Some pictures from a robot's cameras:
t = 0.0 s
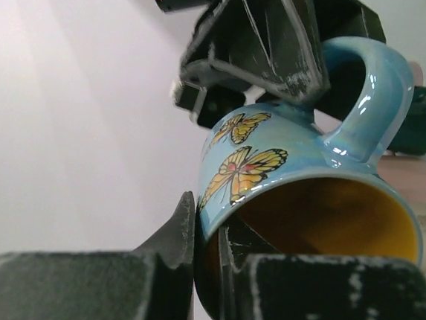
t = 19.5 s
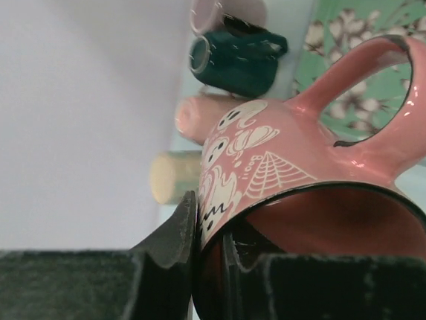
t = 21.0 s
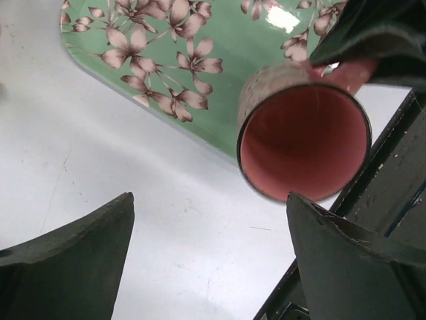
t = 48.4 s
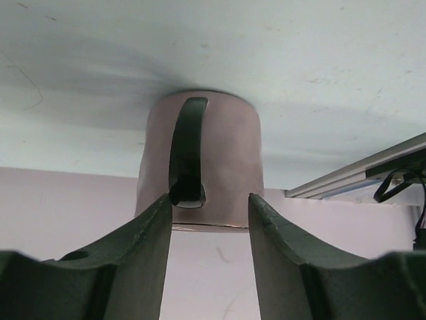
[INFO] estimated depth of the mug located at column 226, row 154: 17 cm
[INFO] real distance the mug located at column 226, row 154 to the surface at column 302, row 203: 44 cm
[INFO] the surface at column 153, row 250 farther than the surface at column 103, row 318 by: 4 cm
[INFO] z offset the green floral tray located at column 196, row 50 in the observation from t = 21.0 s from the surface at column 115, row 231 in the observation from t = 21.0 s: 20 cm
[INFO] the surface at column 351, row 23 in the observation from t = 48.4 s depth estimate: 13 cm
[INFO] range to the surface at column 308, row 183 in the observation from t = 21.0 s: 21 cm
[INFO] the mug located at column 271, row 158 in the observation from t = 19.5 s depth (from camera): 10 cm
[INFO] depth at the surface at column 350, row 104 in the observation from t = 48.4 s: 20 cm
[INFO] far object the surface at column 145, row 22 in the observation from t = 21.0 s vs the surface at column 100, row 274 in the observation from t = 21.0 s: The surface at column 145, row 22 in the observation from t = 21.0 s
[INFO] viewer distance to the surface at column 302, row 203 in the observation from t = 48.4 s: 57 cm
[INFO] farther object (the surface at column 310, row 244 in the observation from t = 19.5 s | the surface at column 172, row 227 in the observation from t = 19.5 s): The surface at column 310, row 244 in the observation from t = 19.5 s
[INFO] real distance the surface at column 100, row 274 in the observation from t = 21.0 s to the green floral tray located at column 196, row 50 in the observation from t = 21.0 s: 27 cm
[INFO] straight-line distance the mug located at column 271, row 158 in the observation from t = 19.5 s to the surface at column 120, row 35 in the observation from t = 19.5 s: 55 cm
